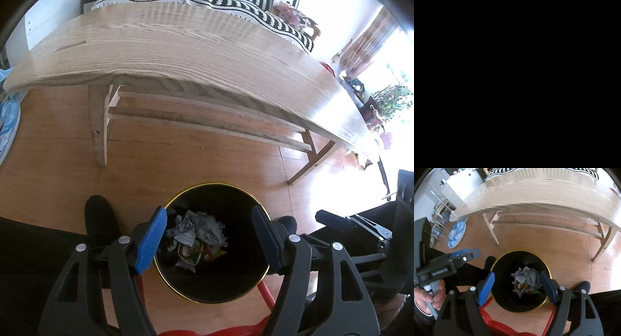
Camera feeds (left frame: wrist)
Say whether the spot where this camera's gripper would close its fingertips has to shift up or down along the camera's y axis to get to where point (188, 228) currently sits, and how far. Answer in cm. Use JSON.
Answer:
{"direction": "down", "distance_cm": 13.6}

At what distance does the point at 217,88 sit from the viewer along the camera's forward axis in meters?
0.142

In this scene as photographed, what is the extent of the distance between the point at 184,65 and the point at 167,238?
41.5 centimetres

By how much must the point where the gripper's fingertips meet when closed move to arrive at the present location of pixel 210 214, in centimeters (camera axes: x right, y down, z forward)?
(0.9, 10.4, 32.1)

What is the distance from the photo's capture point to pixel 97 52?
0.397ft

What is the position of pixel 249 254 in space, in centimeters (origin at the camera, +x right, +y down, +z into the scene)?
(10.4, 21.5, 33.9)

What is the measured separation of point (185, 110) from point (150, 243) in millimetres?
660

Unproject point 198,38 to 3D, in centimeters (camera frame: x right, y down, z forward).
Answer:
(-1.4, -19.9, 18.4)

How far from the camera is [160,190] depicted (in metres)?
0.516

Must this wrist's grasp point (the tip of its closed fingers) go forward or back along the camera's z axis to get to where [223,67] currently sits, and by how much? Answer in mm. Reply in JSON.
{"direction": "forward", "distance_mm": 30}

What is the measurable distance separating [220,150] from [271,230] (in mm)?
576

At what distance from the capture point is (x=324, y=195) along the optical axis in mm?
753

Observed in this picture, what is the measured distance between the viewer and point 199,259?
40.2cm

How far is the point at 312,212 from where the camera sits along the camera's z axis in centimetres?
67.4

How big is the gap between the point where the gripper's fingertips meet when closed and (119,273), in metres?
0.090

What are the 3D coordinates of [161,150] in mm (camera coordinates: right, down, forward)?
(-172, -65, 571)

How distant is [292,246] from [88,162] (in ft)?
2.059

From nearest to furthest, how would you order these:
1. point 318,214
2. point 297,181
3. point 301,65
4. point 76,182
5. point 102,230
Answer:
point 318,214
point 301,65
point 102,230
point 76,182
point 297,181

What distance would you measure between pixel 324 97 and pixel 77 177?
77.1cm

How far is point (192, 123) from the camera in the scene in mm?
384

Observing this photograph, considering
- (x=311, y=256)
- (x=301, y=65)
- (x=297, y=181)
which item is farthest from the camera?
(x=297, y=181)

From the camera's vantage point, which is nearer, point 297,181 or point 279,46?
point 279,46

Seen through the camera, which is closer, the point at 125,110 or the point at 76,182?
the point at 125,110

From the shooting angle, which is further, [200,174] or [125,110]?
[200,174]

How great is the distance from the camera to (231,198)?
0.352 metres

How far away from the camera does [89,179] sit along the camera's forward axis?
44.7 cm

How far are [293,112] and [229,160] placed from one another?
477 mm
